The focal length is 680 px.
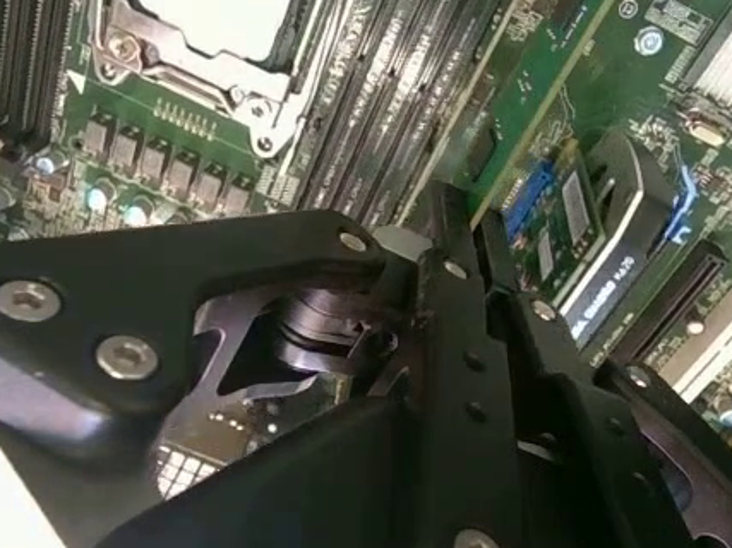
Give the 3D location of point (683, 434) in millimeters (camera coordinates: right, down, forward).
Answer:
(52, 26, 109)

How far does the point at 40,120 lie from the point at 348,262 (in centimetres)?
17.0

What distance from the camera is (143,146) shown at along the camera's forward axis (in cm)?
24.0

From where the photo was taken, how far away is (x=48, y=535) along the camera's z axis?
0.068 metres

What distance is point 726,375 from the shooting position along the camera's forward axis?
0.794 ft

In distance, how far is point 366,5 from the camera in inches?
7.84

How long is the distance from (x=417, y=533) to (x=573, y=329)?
0.362 ft

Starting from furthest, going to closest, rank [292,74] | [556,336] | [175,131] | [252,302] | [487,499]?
[175,131]
[292,74]
[556,336]
[252,302]
[487,499]

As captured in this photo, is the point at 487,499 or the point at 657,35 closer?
the point at 487,499

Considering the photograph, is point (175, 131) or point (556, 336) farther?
point (175, 131)

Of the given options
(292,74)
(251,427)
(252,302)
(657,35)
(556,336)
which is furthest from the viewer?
(251,427)

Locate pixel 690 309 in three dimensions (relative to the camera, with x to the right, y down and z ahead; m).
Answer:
(0.112, 0.012, 0.228)

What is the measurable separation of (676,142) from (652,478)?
5.82 inches

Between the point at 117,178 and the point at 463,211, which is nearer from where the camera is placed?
the point at 463,211

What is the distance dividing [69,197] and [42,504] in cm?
21.0

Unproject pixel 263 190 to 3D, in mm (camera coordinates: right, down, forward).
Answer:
(-36, -29, 241)

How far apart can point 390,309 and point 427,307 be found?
12 millimetres

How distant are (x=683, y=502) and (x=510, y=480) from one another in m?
0.048

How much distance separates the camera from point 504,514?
2.81 inches

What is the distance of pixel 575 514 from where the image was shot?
85mm

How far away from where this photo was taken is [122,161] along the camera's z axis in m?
0.244

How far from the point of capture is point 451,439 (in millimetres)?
79

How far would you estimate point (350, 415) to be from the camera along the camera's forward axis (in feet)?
0.287
